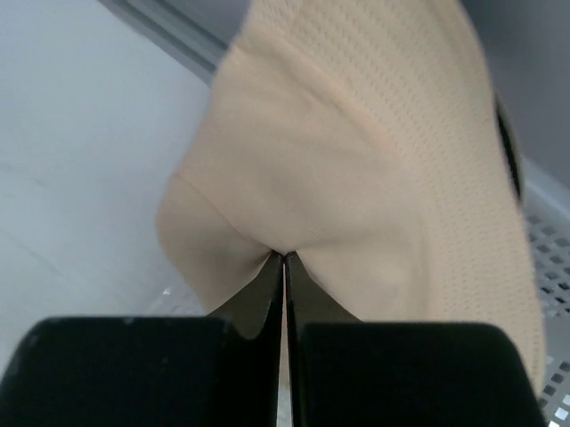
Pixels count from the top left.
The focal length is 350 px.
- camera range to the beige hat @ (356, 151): 14.4 cm
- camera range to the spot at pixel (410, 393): 3.1 cm
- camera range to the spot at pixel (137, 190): 30.4 cm
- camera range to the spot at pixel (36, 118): 32.5 cm
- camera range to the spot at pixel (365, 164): 14.5 cm
